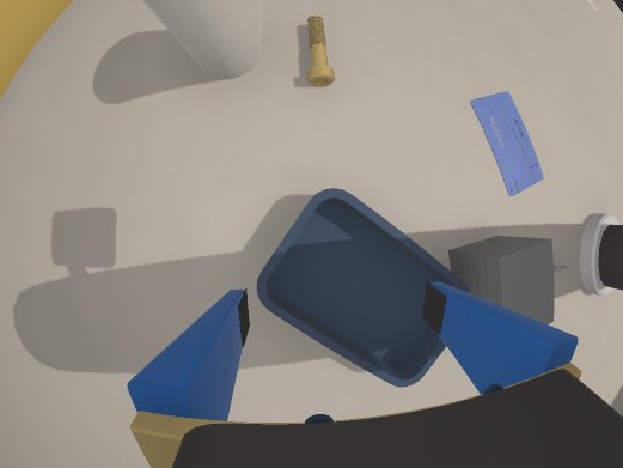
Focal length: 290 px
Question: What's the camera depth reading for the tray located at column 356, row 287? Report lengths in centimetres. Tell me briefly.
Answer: It's about 19.0 cm away.

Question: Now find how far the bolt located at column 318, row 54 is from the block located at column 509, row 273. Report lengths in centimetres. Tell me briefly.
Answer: That's roughly 18.5 cm.

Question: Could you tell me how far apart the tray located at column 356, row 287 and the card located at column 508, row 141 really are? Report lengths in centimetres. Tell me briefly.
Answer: It's about 18.1 cm.

